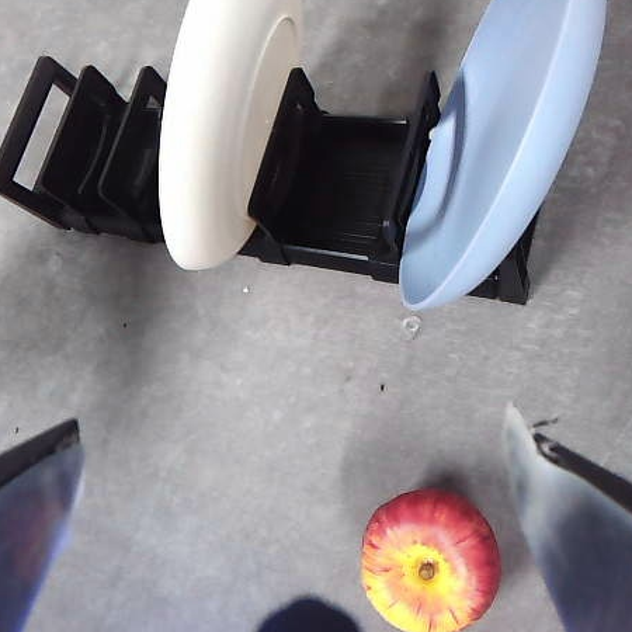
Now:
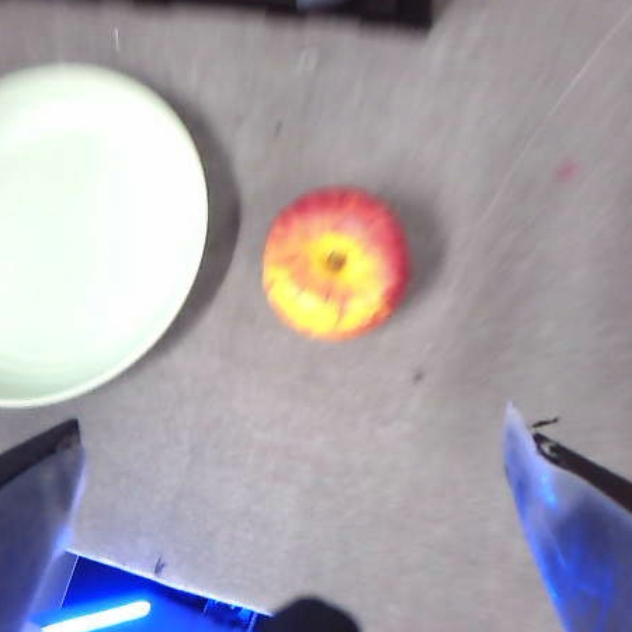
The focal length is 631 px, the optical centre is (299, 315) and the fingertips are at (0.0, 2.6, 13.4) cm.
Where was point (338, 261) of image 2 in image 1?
[430, 568]
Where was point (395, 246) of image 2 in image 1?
[484, 564]
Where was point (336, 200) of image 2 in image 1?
[428, 511]
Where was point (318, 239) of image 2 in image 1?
[410, 549]
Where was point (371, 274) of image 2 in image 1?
[461, 592]
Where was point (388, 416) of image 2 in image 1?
out of view
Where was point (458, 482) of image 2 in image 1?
out of view
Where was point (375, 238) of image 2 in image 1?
[466, 556]
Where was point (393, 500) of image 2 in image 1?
out of view
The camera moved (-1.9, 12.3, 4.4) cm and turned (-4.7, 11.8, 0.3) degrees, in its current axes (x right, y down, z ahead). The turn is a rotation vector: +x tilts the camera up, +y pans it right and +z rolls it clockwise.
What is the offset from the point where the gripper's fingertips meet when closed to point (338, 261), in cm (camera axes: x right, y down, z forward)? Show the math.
In image 1: (430, 568)
Lens distortion: small
Without the rotation = (430, 568) rotated by (4.7, -11.8, -0.3) degrees = (297, 505)
Parallax in y = 505 - 261 = 244 px
Pixels from centre = 505 - 315 = 190 px
Depth = (focal length * move down - pixels from centre * move ahead) / parallax = (631 * 12.3 - 190 * 4.4) / 244 = (7761.3 - 836) / 244 = 6925.3 / 244 = 28.4 cm
Right of the camera = (x - centre x) * depth / focal length = (338 - 299) * 28.4 / 631 = 1.8 cm
Down from the camera = (y - centre y) * depth / focal length = (261 - 315) * 28.4 / 631 = -2.4 cm
Offset = (right, down, depth) - fingertips = (1.8, -2.4, 28.4) - (0.0, 2.6, 13.4) = (1.8, -5.0, 15.0) cm
If I closed now, would that point be between the fingertips? no
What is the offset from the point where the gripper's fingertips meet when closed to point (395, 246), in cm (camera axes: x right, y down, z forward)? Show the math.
In image 1: (484, 564)
Lens distortion: small
Without the rotation = (484, 564) rotated by (4.7, -11.8, -0.3) degrees = (347, 497)
Parallax in y = 497 - 246 = 251 px
Pixels from centre = 497 - 315 = 182 px
Depth = (focal length * move down - pixels from centre * move ahead) / parallax = (631 * 12.3 - 182 * 4.4) / 251 = (7761.3 - 800.8) / 251 = 6960.5 / 251 = 27.7 cm
Right of the camera = (x - centre x) * depth / focal length = (395 - 299) * 27.7 / 631 = 4.2 cm
Down from the camera = (y - centre y) * depth / focal length = (246 - 315) * 27.7 / 631 = -3.0 cm
Offset = (right, down, depth) - fingertips = (4.2, -3.0, 27.7) - (0.0, 2.6, 13.4) = (4.2, -5.6, 14.3) cm
If I closed now, would that point be between the fingertips? no
